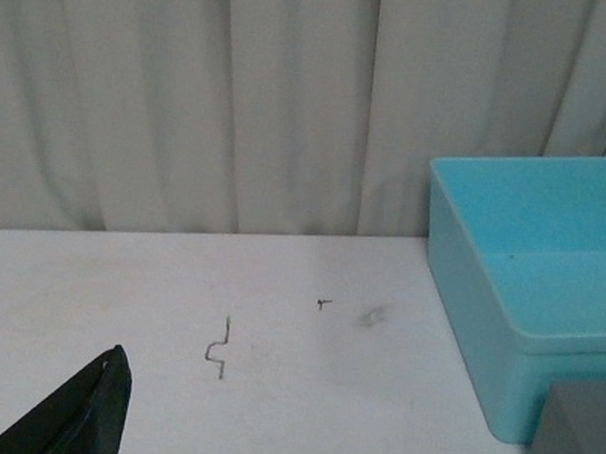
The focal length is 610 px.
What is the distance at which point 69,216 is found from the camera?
1.979 feet

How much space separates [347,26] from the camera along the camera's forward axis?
1.570 ft

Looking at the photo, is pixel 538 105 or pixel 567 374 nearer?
pixel 567 374

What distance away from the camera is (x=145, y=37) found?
481mm

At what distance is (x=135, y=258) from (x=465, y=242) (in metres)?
0.308

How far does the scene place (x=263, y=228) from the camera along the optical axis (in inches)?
23.68

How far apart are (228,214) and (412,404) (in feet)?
0.870

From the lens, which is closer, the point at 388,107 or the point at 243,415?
the point at 243,415

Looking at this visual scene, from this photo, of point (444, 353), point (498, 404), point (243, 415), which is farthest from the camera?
point (444, 353)

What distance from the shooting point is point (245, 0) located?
1.516 feet

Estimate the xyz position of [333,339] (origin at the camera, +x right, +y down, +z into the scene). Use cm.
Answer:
(2.4, 8.9, 47.9)

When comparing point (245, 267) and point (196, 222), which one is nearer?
point (245, 267)

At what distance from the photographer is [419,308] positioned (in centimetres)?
51.1

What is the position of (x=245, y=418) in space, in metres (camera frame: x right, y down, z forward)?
(-0.039, 0.129, 0.409)

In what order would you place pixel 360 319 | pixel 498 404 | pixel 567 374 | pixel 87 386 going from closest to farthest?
pixel 87 386
pixel 567 374
pixel 498 404
pixel 360 319

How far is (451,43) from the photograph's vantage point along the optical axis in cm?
47.9

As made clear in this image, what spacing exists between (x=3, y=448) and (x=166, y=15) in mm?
451

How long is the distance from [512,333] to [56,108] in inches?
16.43

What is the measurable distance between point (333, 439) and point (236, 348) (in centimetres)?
11.2

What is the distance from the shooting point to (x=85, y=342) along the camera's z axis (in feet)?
1.558

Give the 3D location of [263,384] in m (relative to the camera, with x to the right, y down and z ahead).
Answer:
(-0.028, 0.114, 0.437)

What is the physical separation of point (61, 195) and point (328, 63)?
29.1 cm

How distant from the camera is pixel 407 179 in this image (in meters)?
0.559
